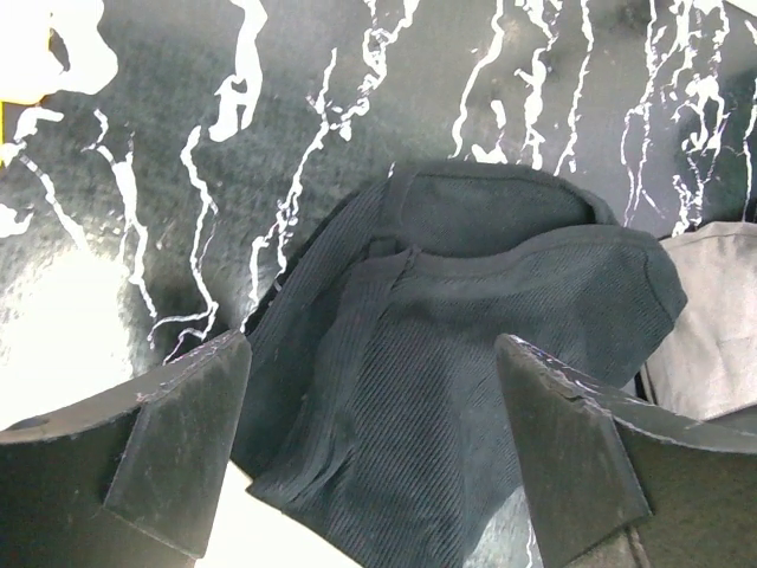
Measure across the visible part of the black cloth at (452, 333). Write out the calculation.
Real size ≈ 18.5 cm
Edge pixels: (298, 519), (574, 187)
Size in the image = √((574 - 298)² + (519 - 187)²) = 432 px
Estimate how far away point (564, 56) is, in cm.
21.8
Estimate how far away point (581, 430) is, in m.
0.09
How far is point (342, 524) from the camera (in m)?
0.17
